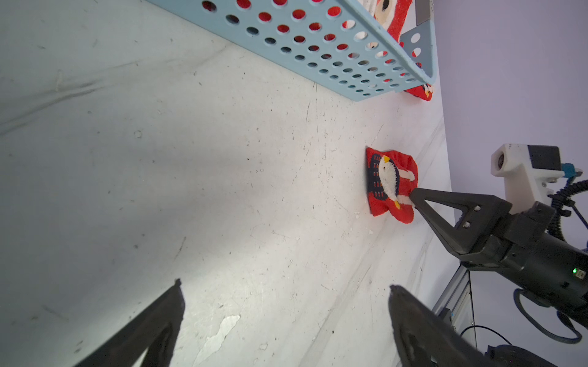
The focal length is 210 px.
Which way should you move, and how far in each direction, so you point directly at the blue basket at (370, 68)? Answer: You'd go 7.2 centimeters to the right and 8.9 centimeters up.
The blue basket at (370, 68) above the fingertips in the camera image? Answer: Yes.
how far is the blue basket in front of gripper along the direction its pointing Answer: Something like 14.4 centimeters.
